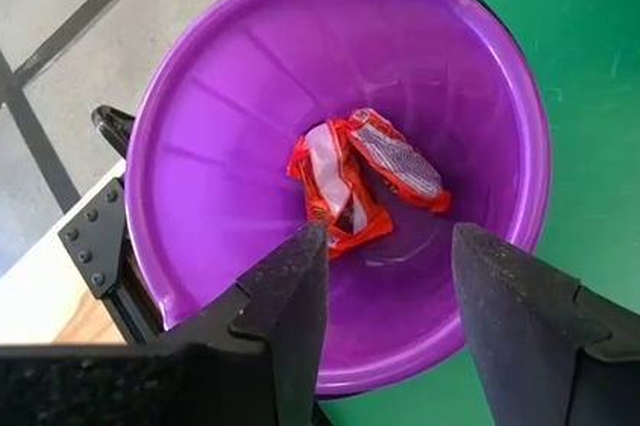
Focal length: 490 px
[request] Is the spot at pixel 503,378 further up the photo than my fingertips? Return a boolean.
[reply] false
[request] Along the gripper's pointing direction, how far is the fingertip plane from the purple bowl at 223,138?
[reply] about 5 in
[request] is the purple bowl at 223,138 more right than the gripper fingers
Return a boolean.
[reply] false
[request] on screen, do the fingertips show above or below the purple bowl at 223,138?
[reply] below
